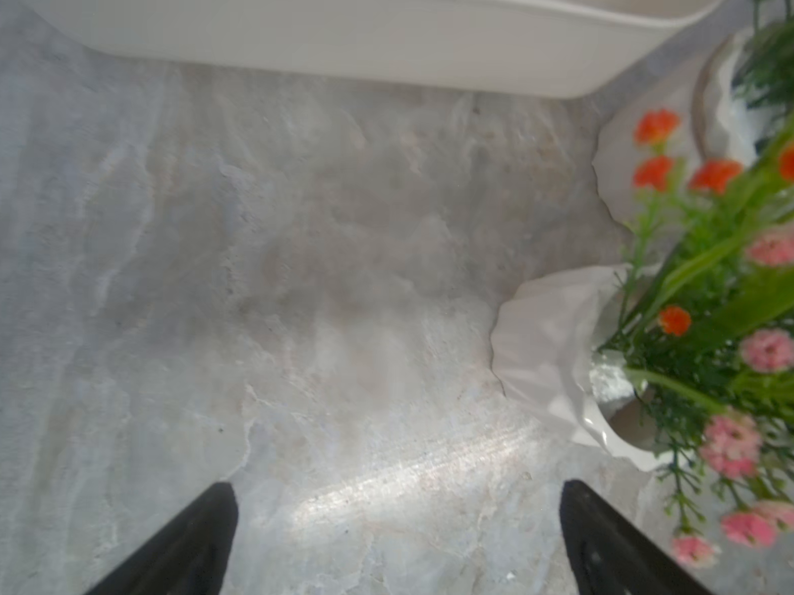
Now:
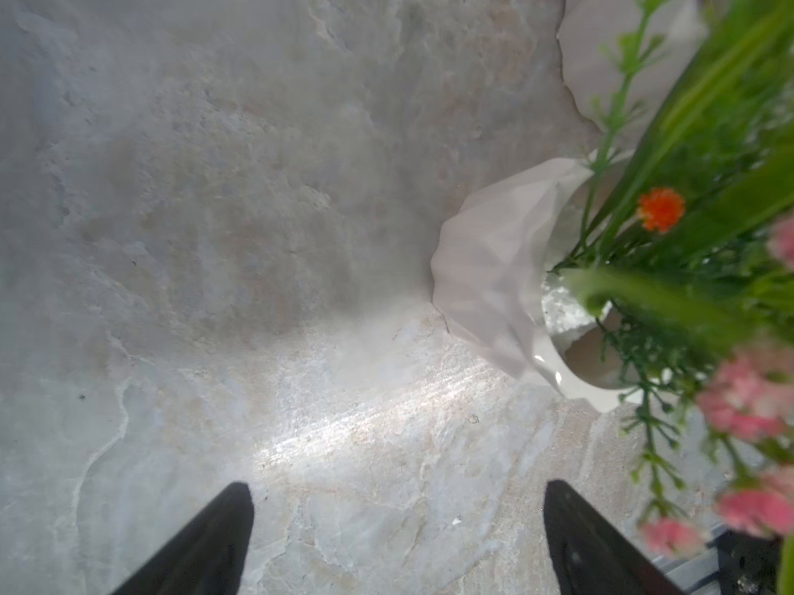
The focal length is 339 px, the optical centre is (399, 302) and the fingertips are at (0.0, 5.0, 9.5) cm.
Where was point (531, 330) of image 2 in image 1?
[581, 397]
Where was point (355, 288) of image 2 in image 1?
[429, 355]
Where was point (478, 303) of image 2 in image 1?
[534, 373]
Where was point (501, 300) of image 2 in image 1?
[555, 372]
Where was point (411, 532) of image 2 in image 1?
[468, 581]
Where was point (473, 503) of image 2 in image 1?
[527, 560]
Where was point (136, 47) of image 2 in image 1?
[290, 182]
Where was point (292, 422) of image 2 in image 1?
[372, 465]
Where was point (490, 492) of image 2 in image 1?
[543, 550]
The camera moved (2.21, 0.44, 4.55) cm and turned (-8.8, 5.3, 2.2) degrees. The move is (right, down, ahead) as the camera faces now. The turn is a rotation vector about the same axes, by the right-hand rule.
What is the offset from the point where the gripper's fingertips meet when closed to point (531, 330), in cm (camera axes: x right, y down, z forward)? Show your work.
Match in image 1: (581, 397)
Lens distortion: small
Corrected for the turn = (581, 397) rotated by (8.8, -5.3, -2.2) degrees = (540, 334)
Parallax in x = 540 - 531 = 9 px, too small to triangulate
Depth: about 11.0 cm
Right of the camera = (x - centre x) * depth / focal length = (531 - 399) * 11.0 / 339 = 4.3 cm
Down from the camera = (y - centre y) * depth / focal length = (330 - 302) * 11.0 / 339 = 0.9 cm
From the fingertips = (right, down, depth) - fingertips = (4.3, 0.9, 11.0) - (0.0, 5.0, 9.5) = (4.3, -4.1, 1.5) cm
Between the fingers? no
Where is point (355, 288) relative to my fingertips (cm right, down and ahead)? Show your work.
Match in image 1: (429, 355)
Lens distortion: small
Corrected for the turn = (429, 355) rotated by (8.8, -5.3, -2.2) degrees = (398, 302)
Parallax in x = 398 - 355 = 43 px
Pixels from centre = 398 - 399 = -1 px
Depth = (focal length * move right - pixels from centre * move ahead) / parallax = (339 * 2.21 - (-1) * 4.55) / 43 = (749.19 - (-4.55)) / 43 = 753.74 / 43 = 17.5 cm
Right of the camera = (x - centre x) * depth / focal length = (355 - 399) * 17.5 / 339 = -2.3 cm
Down from the camera = (y - centre y) * depth / focal length = (288 - 302) * 17.5 / 339 = -0.7 cm
From the fingertips = (right, down, depth) - fingertips = (-2.3, -0.7, 17.5) - (0.0, 5.0, 9.5) = (-2.3, -5.7, 8.0) cm
Between the fingers? no
